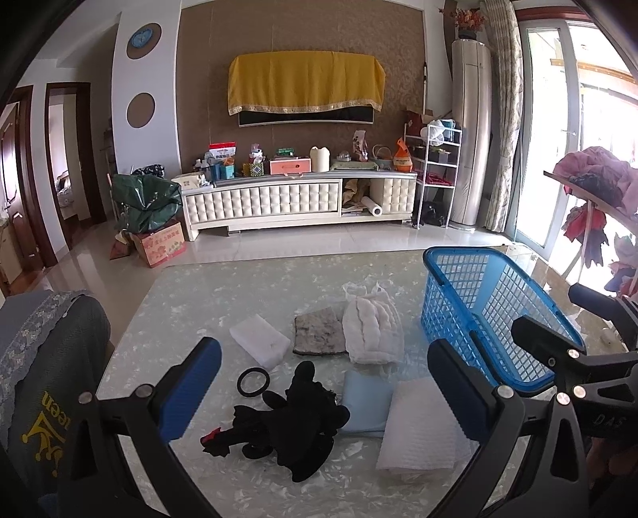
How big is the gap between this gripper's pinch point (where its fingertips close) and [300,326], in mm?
263

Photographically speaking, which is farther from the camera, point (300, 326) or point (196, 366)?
point (300, 326)

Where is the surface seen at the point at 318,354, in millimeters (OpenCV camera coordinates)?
(-4, 126, 339)

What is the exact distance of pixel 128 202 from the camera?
123.2 centimetres

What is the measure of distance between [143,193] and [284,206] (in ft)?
3.320

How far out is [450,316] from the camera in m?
0.263

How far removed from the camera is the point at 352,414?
25.4cm

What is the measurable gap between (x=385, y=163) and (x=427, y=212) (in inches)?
21.34

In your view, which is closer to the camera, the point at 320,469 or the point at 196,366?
the point at 196,366

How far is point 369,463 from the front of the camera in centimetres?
20.6

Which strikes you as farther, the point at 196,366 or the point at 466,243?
the point at 466,243

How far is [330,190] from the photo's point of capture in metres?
1.617

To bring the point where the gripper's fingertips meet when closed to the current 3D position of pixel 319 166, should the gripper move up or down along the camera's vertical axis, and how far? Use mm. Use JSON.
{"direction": "up", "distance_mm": 693}

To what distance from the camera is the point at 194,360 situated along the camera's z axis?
8.0 centimetres

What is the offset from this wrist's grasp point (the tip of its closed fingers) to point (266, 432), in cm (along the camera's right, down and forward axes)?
(-5.3, 12.7, 6.5)

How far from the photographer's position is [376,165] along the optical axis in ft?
5.200

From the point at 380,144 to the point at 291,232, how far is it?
3.378 feet

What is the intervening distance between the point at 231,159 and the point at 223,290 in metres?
1.307

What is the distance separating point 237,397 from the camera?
0.920 ft

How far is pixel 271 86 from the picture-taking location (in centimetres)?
137.8

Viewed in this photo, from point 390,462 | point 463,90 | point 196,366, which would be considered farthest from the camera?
point 463,90

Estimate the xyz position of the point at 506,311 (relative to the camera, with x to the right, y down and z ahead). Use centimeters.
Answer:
(30.6, 7.4, 31.3)

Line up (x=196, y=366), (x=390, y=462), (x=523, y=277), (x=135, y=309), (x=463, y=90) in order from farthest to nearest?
(x=463, y=90), (x=135, y=309), (x=523, y=277), (x=390, y=462), (x=196, y=366)

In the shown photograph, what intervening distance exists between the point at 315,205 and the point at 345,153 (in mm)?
436

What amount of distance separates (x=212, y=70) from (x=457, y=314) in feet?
6.973

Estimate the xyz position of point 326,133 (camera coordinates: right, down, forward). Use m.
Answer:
(0.039, -1.029, 1.681)

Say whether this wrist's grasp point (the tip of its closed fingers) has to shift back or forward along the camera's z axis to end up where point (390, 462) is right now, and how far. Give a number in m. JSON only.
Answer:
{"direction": "forward", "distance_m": 0.049}
